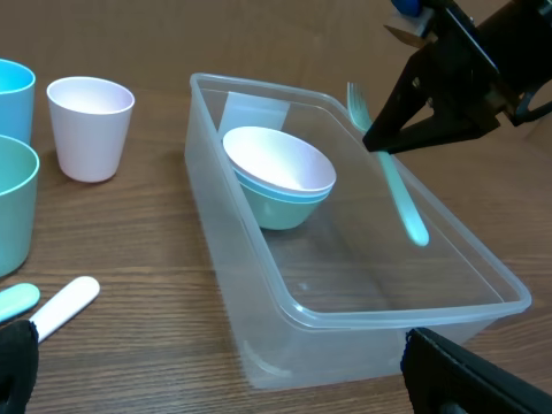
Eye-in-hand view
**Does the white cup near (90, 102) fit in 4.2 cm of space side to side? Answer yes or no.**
No

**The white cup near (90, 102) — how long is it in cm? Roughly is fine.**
10 cm

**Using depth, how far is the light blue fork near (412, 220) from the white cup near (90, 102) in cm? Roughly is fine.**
32 cm

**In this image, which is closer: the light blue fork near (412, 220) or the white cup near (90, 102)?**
The light blue fork

